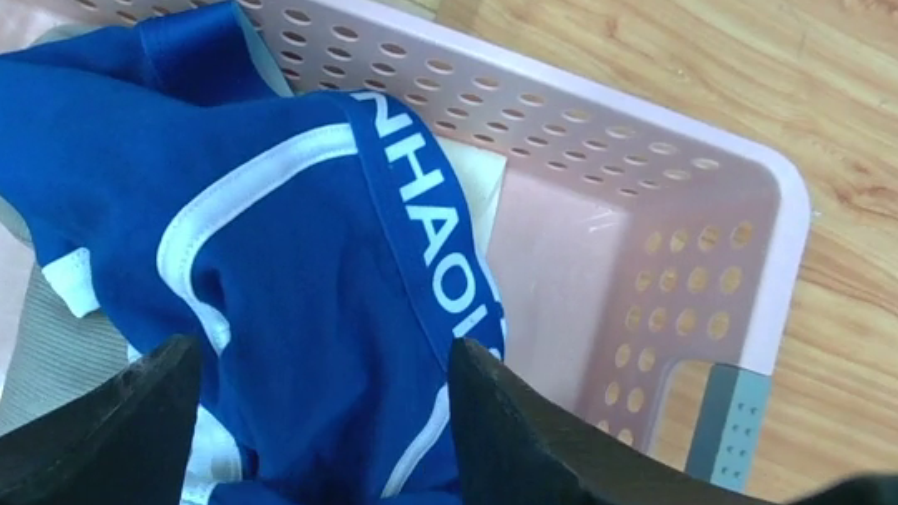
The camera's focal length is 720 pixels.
What's the range from the camera to the pink basket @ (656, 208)?
27 cm
The pink basket left of the gripper? Reply YES or NO.
NO
